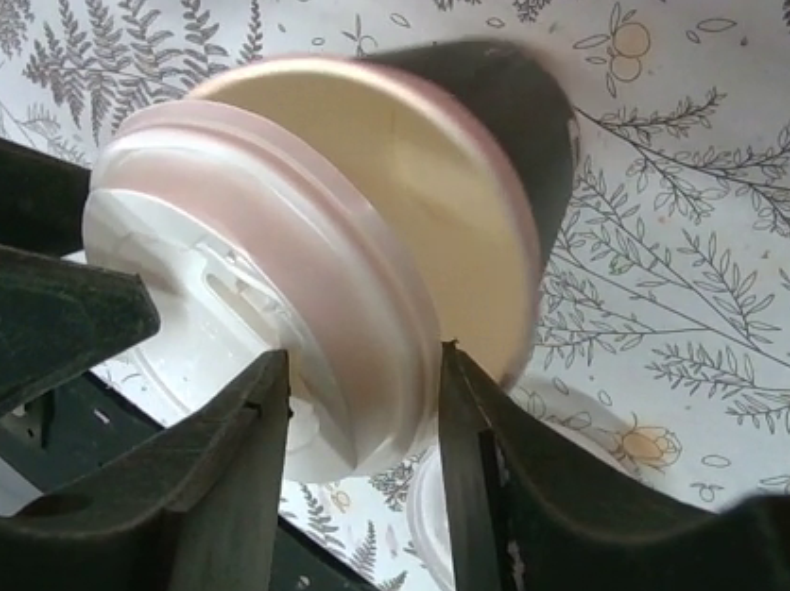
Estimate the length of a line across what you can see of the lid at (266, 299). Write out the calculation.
Actual span: about 7.9 cm
Edges: (188, 102), (337, 476)
Span in pixels = sqrt((337 - 188)^2 + (476 - 102)^2) = 403 px
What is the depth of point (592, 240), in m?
0.235
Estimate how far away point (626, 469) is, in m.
0.260
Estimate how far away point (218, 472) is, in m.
0.085
